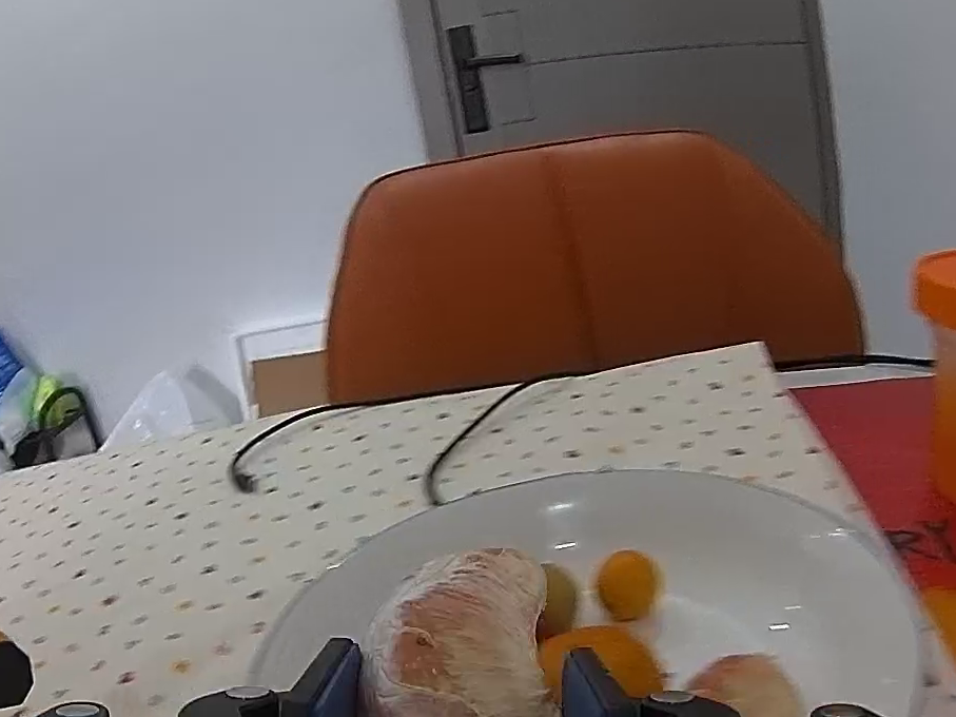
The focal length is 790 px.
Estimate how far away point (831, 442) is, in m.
0.406
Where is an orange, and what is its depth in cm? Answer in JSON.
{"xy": [628, 581], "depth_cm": 28.0}
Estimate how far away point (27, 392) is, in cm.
182.4
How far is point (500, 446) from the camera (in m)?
0.469
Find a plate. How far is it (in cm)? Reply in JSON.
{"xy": [762, 572], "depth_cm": 27.2}
